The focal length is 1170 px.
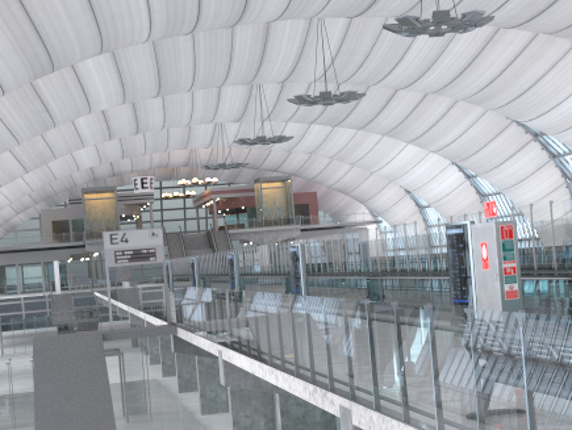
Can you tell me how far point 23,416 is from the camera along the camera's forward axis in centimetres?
4977

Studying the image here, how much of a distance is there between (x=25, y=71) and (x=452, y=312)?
39792mm

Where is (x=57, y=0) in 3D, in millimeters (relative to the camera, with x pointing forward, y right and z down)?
(42707, -8078, -7608)

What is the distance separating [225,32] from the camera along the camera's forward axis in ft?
201

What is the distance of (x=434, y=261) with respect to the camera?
28.9 m

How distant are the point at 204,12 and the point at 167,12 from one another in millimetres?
1655

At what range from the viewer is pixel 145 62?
62013 mm

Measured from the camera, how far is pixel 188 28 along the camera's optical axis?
48.9 meters

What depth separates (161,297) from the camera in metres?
34.2

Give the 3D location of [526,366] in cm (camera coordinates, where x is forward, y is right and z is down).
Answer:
(726, 152, 96)

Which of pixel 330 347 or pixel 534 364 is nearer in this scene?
pixel 534 364

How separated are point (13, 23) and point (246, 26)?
2028 centimetres

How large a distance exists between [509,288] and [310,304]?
4.55m

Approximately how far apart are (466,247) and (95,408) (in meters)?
11.0

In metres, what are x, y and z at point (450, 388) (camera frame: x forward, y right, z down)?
(8.79, 1.25, 1.32)

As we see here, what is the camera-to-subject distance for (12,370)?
4981 centimetres

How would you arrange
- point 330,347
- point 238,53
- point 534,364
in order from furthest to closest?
point 238,53 → point 330,347 → point 534,364

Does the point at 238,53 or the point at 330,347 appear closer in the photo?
the point at 330,347

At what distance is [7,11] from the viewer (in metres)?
42.1

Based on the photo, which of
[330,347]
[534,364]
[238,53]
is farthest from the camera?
[238,53]

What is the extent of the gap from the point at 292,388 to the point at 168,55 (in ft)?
159

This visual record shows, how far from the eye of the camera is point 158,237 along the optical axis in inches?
1248
